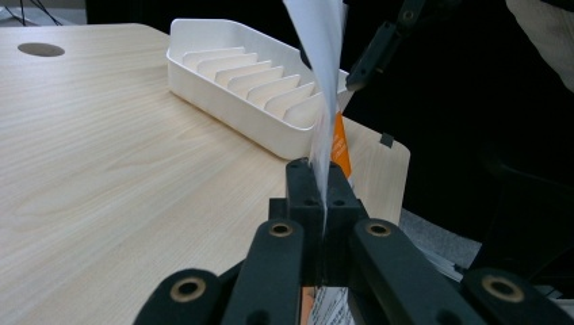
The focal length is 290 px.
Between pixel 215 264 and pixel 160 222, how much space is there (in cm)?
5.8

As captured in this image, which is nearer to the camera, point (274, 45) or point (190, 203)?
point (190, 203)

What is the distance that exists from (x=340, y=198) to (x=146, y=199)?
0.214 m

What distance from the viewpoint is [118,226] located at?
0.725 feet

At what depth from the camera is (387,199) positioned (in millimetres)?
354

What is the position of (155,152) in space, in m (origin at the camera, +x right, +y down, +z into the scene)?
(-0.136, -0.011, 0.301)

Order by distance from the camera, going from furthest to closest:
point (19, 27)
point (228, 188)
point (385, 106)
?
point (385, 106) > point (19, 27) > point (228, 188)

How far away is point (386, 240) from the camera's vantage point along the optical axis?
0.221 ft

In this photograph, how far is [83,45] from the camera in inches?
18.03

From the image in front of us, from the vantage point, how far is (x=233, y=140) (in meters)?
0.360

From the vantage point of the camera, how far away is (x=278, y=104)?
34.7 centimetres

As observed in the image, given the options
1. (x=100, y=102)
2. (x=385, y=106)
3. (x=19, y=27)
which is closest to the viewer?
(x=100, y=102)

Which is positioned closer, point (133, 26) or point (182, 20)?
point (182, 20)

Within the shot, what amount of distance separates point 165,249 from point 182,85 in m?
0.237

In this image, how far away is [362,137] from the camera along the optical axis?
47.0 cm

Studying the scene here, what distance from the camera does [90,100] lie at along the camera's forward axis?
341 mm

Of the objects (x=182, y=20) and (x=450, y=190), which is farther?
(x=450, y=190)

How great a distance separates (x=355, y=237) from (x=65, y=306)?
188 mm

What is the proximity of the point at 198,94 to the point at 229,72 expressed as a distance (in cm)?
4.8

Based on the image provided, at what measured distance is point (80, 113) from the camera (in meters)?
0.317

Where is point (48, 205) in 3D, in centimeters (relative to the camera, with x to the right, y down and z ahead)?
(-17.9, 3.2, 21.8)

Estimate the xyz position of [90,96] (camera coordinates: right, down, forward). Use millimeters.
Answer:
(-235, -79, 347)

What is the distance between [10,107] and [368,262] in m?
0.380

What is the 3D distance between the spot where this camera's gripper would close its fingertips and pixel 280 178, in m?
0.215

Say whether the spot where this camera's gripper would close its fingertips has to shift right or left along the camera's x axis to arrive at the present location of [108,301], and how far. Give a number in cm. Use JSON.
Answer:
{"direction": "left", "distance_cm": 11.9}

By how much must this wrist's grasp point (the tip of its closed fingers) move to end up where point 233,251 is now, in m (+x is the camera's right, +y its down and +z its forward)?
(-0.052, 0.063, 0.121)

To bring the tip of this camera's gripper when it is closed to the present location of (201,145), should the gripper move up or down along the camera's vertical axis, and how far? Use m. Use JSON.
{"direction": "up", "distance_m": 0.027}
